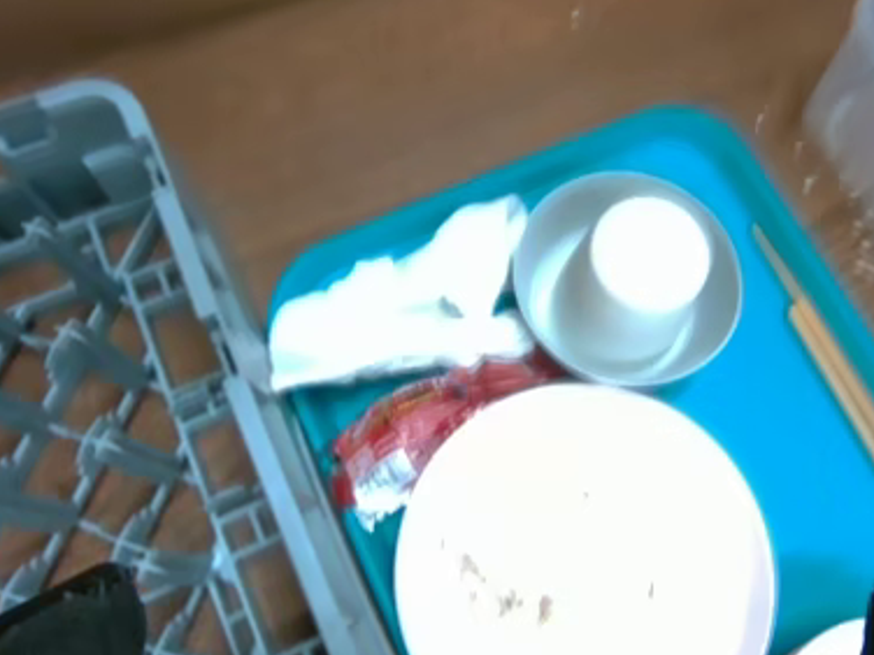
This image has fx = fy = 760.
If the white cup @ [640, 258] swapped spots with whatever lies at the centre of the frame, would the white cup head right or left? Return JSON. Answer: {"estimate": "left"}
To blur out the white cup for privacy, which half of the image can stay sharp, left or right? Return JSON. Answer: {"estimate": "left"}
